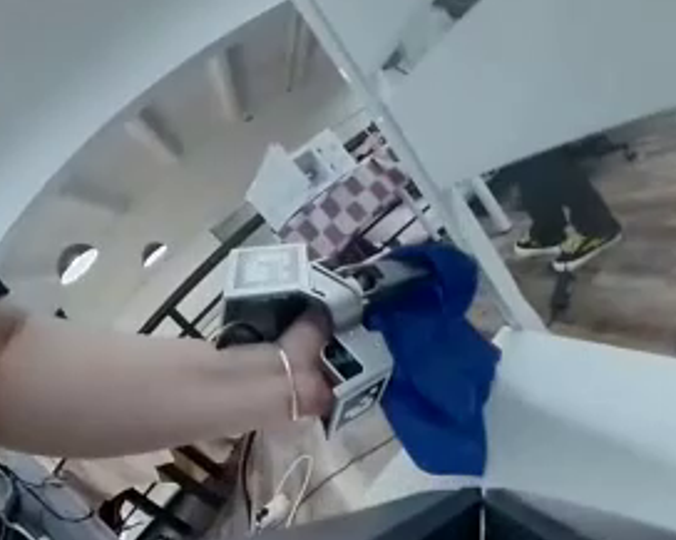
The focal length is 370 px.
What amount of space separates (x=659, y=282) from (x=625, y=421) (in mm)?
872

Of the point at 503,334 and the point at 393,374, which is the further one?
the point at 503,334

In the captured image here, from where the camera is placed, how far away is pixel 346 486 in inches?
47.00

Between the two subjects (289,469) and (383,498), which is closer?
(383,498)

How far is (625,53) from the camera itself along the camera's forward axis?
0.414ft

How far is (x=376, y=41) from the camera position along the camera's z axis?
0.295m

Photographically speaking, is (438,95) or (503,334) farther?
(503,334)

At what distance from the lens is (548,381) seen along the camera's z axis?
0.297 m

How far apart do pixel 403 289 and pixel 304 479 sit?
1398 mm

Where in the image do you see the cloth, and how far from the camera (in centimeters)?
(436,349), 32.9 centimeters

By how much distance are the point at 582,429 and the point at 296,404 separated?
0.226 meters

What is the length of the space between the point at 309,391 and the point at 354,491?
1.053 m

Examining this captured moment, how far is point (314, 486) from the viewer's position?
1.353 metres

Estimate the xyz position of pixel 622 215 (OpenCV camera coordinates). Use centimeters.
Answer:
(108.5, -24.7, 116.8)

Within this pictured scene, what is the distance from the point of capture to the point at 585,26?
0.449 feet

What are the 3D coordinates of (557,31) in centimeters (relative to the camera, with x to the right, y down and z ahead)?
(10.0, -12.7, 15.2)

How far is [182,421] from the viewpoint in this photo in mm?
272

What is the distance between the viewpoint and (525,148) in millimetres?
222
